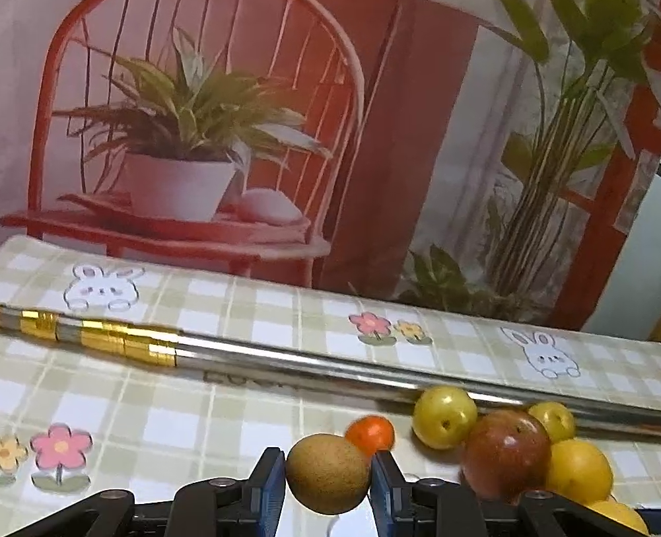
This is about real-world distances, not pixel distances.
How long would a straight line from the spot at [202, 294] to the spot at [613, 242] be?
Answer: Close to 677 millimetres.
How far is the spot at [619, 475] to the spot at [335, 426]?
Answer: Roughly 263 millimetres.
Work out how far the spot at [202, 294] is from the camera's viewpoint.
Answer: The camera is 459 millimetres from the spot at [202, 294].
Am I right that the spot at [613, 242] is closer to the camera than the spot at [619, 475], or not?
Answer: Nope.
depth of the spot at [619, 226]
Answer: Close to 737 millimetres.
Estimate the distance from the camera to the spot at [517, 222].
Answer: Close to 711 millimetres.
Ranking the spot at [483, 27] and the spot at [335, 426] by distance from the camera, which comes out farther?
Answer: The spot at [483, 27] is farther.
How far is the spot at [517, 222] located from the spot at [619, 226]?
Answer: About 207 millimetres apart.
